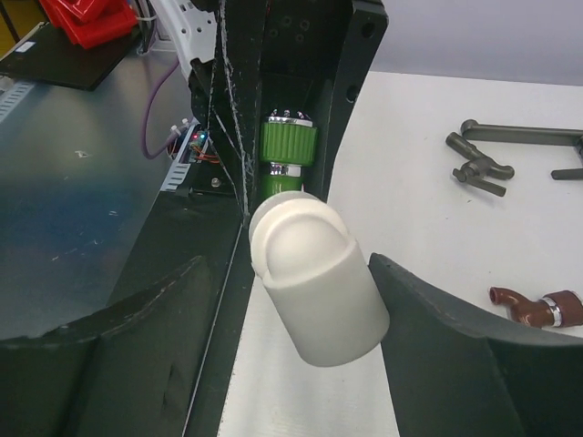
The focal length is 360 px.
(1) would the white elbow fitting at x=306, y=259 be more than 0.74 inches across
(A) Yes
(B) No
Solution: A
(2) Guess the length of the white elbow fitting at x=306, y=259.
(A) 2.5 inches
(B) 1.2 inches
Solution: A
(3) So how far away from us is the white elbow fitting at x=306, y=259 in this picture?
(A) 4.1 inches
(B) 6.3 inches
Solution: A
